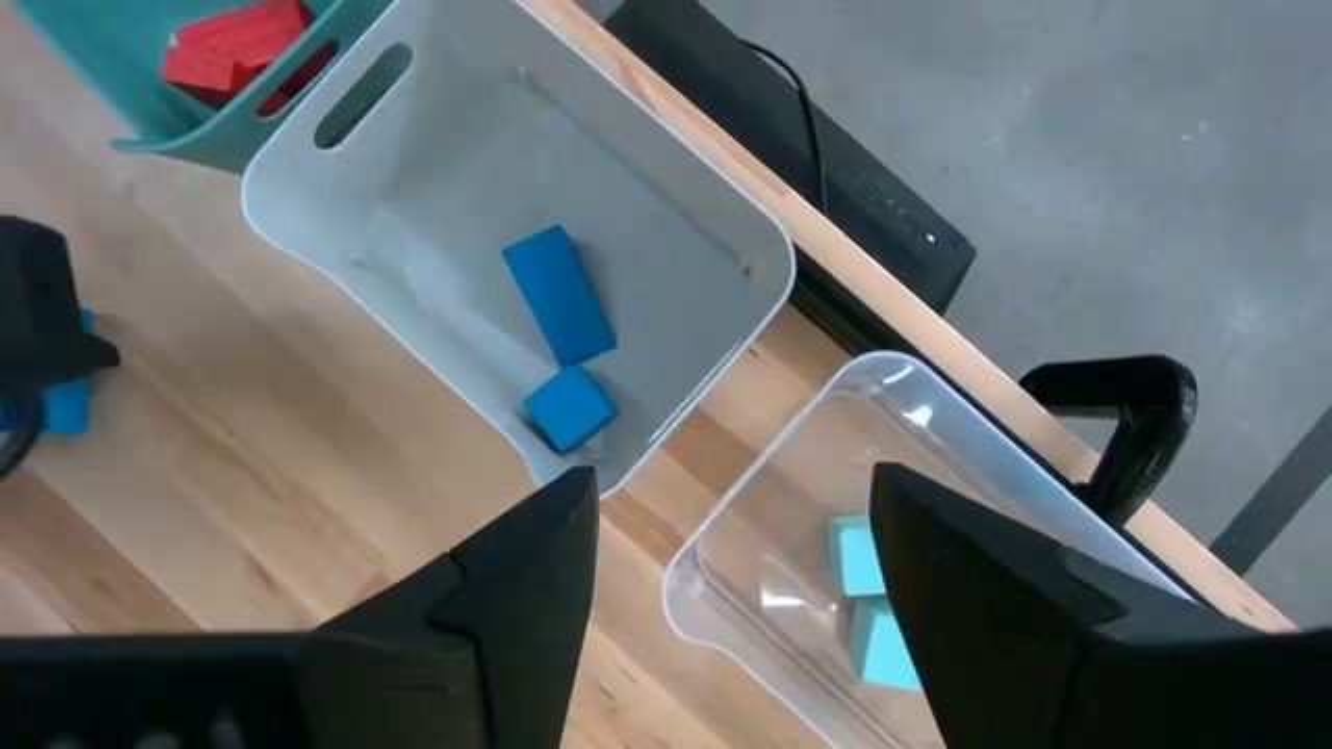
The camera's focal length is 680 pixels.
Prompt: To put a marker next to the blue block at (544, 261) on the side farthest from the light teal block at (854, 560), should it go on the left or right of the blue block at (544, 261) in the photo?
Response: Left.

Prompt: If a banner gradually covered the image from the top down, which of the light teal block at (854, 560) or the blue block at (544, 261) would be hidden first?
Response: The blue block.

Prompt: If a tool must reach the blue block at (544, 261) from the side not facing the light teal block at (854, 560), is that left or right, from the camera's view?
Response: Left.

